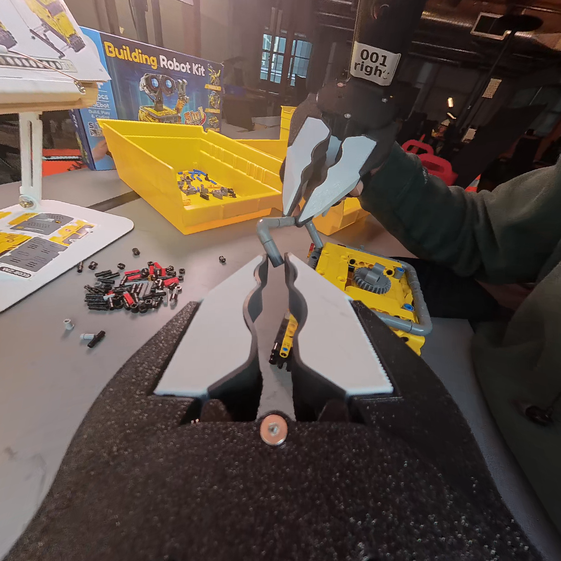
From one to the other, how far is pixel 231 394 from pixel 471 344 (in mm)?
346

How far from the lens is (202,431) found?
2.02 inches

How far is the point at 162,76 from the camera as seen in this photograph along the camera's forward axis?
488 millimetres

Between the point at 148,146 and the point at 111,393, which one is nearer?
the point at 111,393

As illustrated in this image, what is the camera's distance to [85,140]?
1.514ft

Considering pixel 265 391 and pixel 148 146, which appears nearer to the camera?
pixel 265 391

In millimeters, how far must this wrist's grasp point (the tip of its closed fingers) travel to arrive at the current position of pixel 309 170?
91

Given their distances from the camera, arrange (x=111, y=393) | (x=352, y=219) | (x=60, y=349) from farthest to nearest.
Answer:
(x=352, y=219) → (x=60, y=349) → (x=111, y=393)

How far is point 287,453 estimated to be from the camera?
0.05 meters

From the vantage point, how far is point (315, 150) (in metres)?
0.20

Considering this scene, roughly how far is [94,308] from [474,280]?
526 millimetres

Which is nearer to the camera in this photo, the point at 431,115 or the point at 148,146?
the point at 148,146

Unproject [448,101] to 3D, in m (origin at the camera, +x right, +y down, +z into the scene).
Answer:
(3.228, -3.424, 4.511)

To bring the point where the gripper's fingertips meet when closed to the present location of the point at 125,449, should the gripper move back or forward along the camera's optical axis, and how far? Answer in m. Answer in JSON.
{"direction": "back", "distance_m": 0.101}

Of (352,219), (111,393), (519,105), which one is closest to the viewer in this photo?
(111,393)

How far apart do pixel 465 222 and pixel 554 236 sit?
0.09 meters

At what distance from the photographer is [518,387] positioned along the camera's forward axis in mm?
209

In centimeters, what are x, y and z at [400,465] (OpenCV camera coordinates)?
(2.4, 3.7, 4.7)

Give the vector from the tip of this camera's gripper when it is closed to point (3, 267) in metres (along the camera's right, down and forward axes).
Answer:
(-0.284, 0.001, 0.089)

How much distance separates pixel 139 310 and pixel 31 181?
0.25 metres

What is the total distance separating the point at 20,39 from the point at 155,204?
0.21 m

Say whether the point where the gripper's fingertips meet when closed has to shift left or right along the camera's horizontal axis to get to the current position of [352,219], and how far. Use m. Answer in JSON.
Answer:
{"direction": "right", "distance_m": 0.143}

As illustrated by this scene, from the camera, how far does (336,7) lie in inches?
147.72

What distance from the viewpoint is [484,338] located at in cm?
28.9

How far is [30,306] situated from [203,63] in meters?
0.60

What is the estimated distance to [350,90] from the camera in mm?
218

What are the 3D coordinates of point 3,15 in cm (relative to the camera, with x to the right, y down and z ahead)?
(-25.3, -24.1, 21.4)
